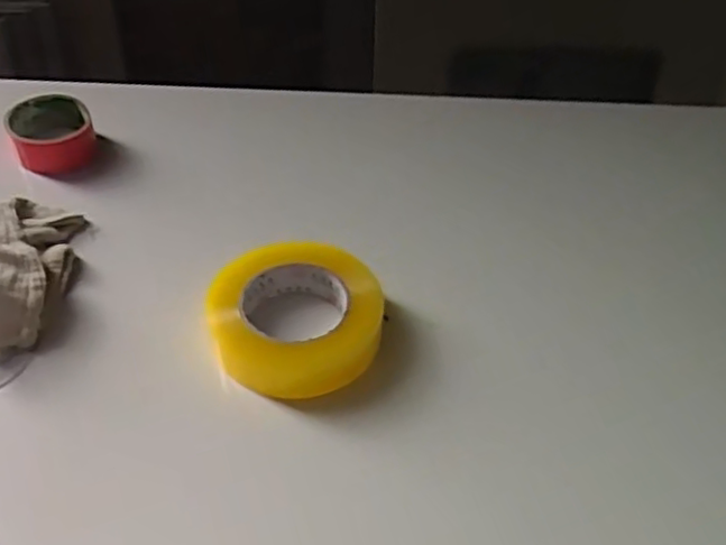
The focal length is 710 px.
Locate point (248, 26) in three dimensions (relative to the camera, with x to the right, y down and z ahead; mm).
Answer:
(-201, -431, 1264)

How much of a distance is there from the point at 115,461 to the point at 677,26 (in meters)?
2.088

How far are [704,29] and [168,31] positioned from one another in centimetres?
86.4

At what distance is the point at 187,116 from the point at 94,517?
82.10 inches

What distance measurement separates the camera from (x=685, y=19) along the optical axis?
1082 mm

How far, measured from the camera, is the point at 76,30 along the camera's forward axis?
3.902 ft

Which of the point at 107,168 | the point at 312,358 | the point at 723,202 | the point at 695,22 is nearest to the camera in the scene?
the point at 312,358

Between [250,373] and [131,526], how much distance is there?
2.272m

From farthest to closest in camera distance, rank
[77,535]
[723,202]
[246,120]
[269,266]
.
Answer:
[77,535], [723,202], [246,120], [269,266]

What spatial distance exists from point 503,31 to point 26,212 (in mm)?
799

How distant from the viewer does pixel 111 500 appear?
2.483 m

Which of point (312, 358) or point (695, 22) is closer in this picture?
point (312, 358)

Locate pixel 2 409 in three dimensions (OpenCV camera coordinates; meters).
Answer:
(-1.164, 0.444, 2.291)

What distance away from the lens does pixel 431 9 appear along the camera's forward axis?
1129 millimetres

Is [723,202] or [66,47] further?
[66,47]

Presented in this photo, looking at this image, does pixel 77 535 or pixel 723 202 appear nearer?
pixel 723 202

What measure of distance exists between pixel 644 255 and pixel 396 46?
505mm

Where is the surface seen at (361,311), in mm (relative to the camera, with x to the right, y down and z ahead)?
(-1, 28, 505)

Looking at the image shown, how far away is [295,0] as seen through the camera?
1.249 m

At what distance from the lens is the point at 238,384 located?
0.505m

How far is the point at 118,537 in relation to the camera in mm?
2498

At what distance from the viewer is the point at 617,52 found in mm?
1123

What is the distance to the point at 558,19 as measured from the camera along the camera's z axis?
113.0cm
